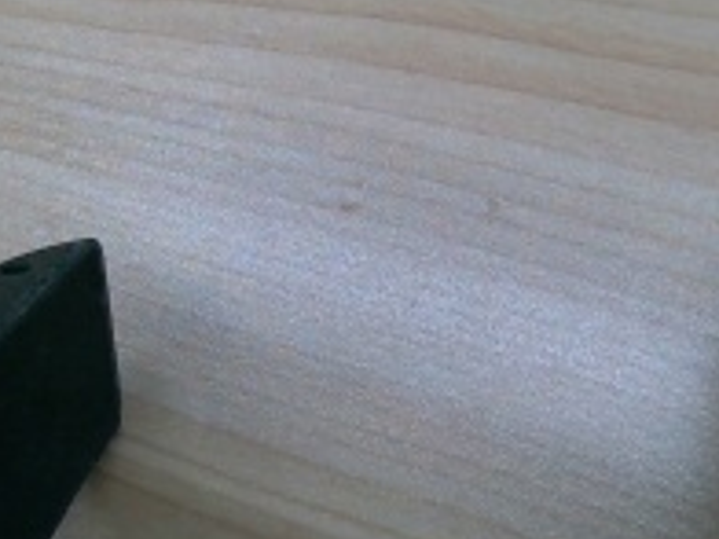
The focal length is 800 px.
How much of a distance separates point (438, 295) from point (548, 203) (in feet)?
0.07

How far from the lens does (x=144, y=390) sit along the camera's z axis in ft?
0.34

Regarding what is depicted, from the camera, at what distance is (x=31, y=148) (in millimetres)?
119

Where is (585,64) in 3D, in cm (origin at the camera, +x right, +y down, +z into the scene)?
(3.6, -3.2, 12.4)

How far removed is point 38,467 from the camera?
0.07 metres

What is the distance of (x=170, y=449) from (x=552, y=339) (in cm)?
5.1

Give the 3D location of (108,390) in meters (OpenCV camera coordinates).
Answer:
(-0.030, 0.014, 0.097)

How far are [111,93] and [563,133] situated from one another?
0.07m

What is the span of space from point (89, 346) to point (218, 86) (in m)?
0.05

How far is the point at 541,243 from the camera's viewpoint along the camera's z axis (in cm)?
11.1

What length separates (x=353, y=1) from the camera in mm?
130

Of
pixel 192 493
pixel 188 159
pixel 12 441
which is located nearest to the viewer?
pixel 12 441

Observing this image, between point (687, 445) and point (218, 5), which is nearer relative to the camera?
point (687, 445)

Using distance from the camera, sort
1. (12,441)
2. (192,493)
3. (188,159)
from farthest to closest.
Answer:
(188,159) > (192,493) > (12,441)

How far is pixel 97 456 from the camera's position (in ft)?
0.30

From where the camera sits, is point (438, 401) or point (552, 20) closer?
point (438, 401)

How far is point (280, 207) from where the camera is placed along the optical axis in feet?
0.37

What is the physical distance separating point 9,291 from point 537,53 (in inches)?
3.39

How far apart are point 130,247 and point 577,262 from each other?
0.06 m

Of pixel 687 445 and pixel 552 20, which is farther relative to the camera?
pixel 552 20

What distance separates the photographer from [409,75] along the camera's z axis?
0.405 feet

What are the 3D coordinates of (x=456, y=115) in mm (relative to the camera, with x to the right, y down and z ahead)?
(15, -23, 120)

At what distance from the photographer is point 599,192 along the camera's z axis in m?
0.11
